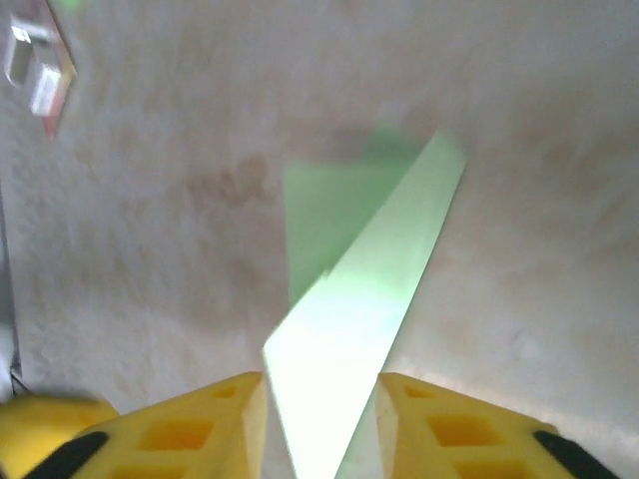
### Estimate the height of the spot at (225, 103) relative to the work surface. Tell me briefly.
Relative to the work surface, the height of the spot at (225, 103) is 0.0 centimeters.

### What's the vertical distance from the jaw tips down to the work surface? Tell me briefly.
To bring its tips level with the work surface, the hand must descend 8.1 centimeters.

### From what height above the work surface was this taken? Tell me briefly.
The lens's height over the work surface is 15.0 centimeters.

